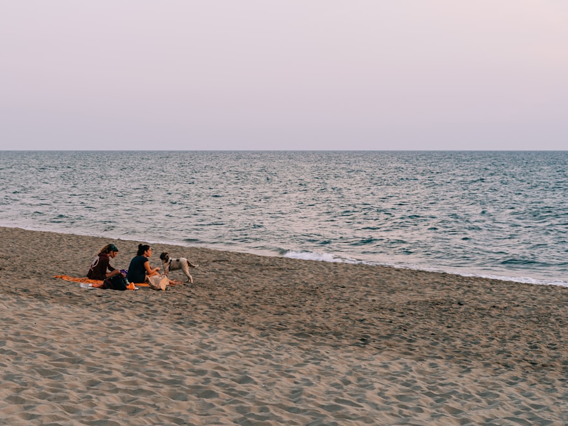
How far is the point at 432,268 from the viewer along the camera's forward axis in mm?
20136

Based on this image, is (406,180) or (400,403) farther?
(406,180)

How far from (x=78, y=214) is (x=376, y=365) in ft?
101

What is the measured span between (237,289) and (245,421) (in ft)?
26.7

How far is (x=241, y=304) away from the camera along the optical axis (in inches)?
487

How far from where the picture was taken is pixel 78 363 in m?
7.48

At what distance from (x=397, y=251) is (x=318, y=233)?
6.01m

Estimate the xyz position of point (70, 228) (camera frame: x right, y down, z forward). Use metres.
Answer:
(-12.32, 0.89, 28.86)

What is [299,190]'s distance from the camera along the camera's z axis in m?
61.2

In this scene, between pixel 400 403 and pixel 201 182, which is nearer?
pixel 400 403

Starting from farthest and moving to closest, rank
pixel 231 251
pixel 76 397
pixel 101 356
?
pixel 231 251, pixel 101 356, pixel 76 397

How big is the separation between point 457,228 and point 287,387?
85.0ft

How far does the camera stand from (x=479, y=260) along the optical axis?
22.2 m

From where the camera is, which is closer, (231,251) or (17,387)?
(17,387)

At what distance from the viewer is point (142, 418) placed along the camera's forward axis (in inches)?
235

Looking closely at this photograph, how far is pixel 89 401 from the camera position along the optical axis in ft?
20.5

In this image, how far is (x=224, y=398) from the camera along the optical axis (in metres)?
6.77

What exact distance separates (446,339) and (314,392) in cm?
428

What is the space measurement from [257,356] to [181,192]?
47125 millimetres

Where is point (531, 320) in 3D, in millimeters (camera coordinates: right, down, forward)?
(5868, 2550, 12173)

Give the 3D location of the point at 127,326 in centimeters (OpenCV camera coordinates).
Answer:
(-301, 219, 966)

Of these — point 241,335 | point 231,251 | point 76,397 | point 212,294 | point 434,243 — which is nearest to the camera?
point 76,397

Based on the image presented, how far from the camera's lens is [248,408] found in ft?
21.3
